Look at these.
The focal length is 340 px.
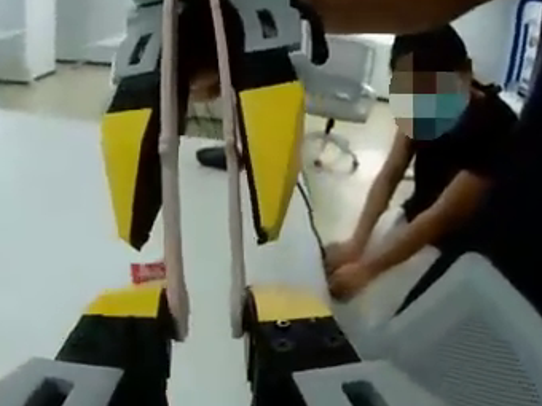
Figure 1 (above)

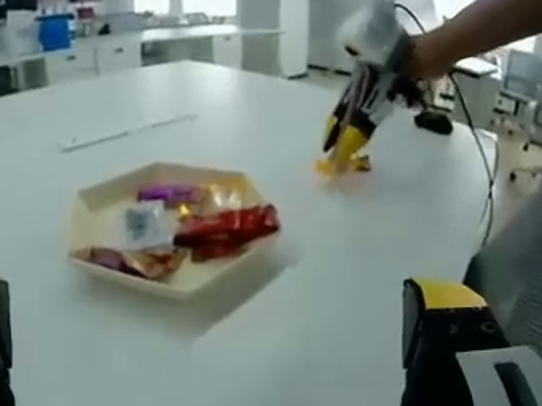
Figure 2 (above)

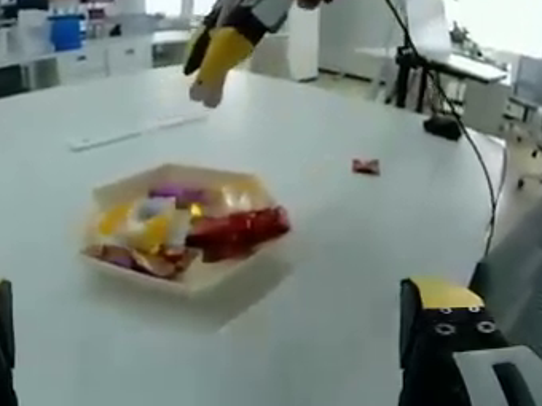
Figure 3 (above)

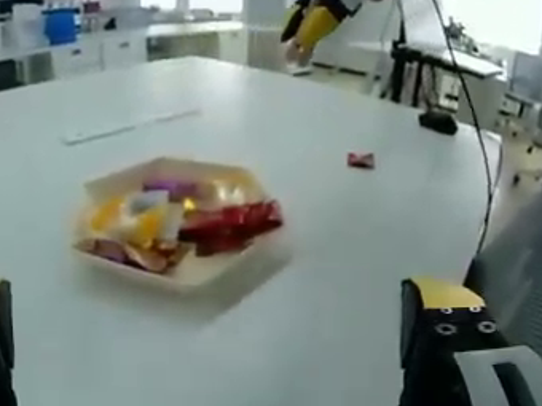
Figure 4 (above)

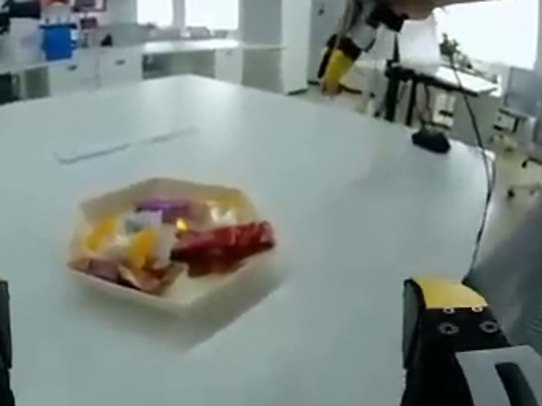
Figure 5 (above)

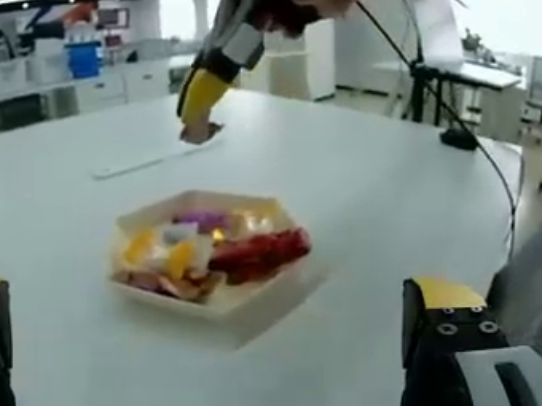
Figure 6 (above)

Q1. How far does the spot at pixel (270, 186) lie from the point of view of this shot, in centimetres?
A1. about 53.0 centimetres

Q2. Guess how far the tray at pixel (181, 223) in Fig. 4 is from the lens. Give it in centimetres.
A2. about 32.8 centimetres

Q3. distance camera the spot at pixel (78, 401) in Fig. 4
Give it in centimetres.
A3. about 17.2 centimetres

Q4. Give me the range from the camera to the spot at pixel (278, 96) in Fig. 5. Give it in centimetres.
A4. about 105.8 centimetres

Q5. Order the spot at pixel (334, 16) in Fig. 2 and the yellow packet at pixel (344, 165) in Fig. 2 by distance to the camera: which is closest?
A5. the yellow packet at pixel (344, 165) in Fig. 2

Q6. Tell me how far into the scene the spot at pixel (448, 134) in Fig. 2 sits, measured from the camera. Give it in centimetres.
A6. about 67.3 centimetres

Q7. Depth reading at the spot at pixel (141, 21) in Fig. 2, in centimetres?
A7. about 338.9 centimetres

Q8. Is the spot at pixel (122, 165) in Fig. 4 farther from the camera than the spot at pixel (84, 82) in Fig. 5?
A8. no

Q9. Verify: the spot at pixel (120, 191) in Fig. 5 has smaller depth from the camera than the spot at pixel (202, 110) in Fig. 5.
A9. yes

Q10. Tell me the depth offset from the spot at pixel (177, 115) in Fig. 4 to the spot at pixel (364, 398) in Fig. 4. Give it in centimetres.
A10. about -44.7 centimetres

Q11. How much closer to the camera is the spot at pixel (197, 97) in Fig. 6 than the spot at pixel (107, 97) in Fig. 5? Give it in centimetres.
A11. 65.1 centimetres

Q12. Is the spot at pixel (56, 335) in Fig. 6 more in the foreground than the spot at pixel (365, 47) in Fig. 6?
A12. yes

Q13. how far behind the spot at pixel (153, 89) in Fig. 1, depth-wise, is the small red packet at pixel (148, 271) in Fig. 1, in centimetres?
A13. about 25.6 centimetres

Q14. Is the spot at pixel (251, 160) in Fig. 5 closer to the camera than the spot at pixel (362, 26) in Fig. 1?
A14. no

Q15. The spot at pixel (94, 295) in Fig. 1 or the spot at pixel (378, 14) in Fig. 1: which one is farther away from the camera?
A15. the spot at pixel (94, 295) in Fig. 1

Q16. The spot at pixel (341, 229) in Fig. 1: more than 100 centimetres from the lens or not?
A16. yes

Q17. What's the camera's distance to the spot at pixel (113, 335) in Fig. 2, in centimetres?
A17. about 23.0 centimetres

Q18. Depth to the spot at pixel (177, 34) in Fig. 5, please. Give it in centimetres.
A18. about 413.7 centimetres

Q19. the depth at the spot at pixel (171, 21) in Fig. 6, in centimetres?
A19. about 473.1 centimetres

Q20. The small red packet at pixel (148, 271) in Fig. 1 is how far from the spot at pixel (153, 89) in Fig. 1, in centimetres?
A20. about 30.0 centimetres

